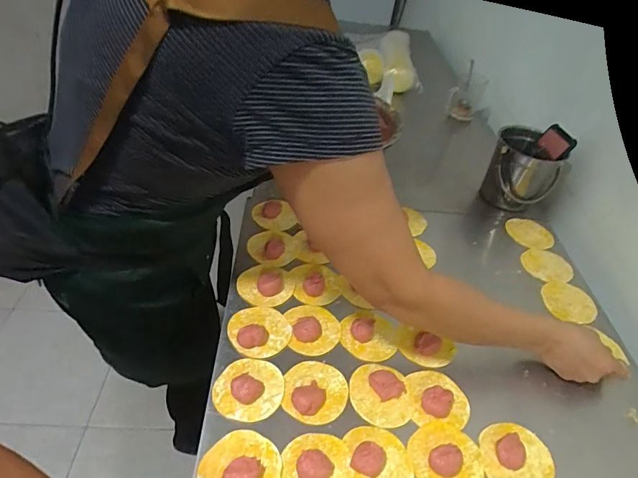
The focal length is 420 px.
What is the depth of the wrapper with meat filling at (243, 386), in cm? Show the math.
Opposite edges: (211, 390), (284, 390)
Actual span ≈ 9.0 cm
Apparent span = 284 - 211 = 73 px
Distance from the camera = focal length × actual span / apparent span = 420 × 9.0 / 73 = 51.8 cm
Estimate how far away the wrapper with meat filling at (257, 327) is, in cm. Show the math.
Opposite edges: (226, 333), (291, 333)
Actual span ≈ 9.1 cm
Apparent span = 291 - 226 = 65 px
Distance from the camera = focal length × actual span / apparent span = 420 × 9.1 / 65 = 58.8 cm
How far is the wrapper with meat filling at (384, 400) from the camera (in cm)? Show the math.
Opposite edges: (380, 364), (380, 427)
Actual span ≈ 8.0 cm
Apparent span = 427 - 364 = 63 px
Distance from the camera = focal length × actual span / apparent span = 420 × 8.0 / 63 = 53.3 cm
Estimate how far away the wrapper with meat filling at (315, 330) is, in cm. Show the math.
Opposite edges: (291, 330), (340, 330)
Actual span ≈ 7.0 cm
Apparent span = 340 - 291 = 49 px
Distance from the camera = focal length × actual span / apparent span = 420 × 7.0 / 49 = 60.0 cm
